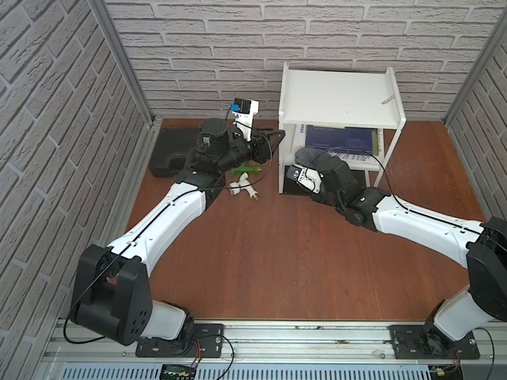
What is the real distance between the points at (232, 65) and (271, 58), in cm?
13.8
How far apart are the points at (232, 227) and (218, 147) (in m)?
0.402
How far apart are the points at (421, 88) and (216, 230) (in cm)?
87.3
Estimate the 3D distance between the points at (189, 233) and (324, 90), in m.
0.570
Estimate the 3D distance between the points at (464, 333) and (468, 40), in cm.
84.6
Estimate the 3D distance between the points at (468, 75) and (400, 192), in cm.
48.6
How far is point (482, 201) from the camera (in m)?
1.061
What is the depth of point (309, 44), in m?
1.020
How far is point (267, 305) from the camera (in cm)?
81.0
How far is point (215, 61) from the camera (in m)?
1.070
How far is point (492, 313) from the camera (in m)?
0.476
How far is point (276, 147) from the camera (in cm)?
73.3
